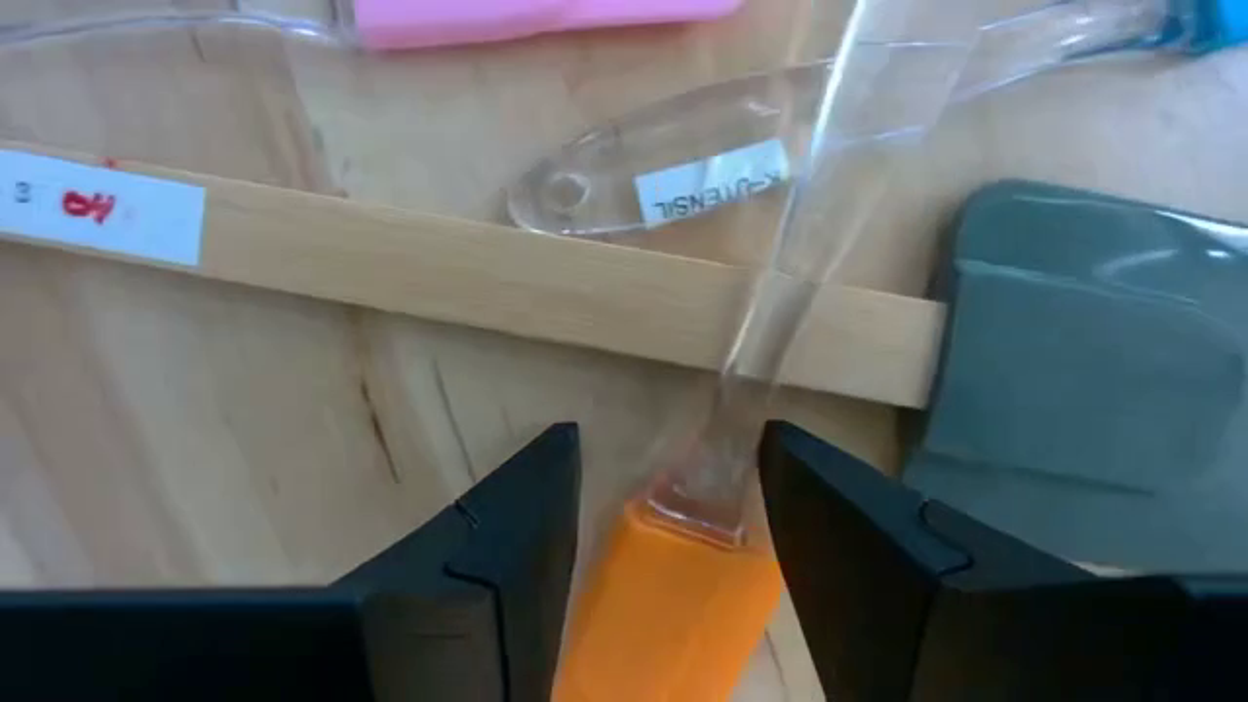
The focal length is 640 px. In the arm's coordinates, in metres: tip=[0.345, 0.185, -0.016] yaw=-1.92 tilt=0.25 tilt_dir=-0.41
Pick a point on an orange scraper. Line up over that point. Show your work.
Orange scraper: at (673, 609)
Where the gripper would land: (682, 456)
Gap right in the picture: about -0.002 m
Gap up in the picture: about -0.020 m
Picture right, in the arm's axes = (cos(yaw), sin(yaw)) = (cos(-1.92), sin(-1.92)) = (-0.342, -0.940)
Picture up, in the arm's axes = (-sin(yaw), cos(yaw)) = (0.940, -0.342)
Move = gap right * picture right + gap up * picture up = -0.002 * (-0.342, -0.940) + (-0.020) * (0.940, -0.342) = (-0.018, 0.009) m
Goal = tip + move = (0.345, 0.185) + (-0.018, 0.009) = (0.327, 0.194) m
Distance to move = sqrt((-0.018)^2 + 0.009^2) = 0.02012 m
Lined up before the move (within 0.02 m)? 0.02012 >= 0.02, so no
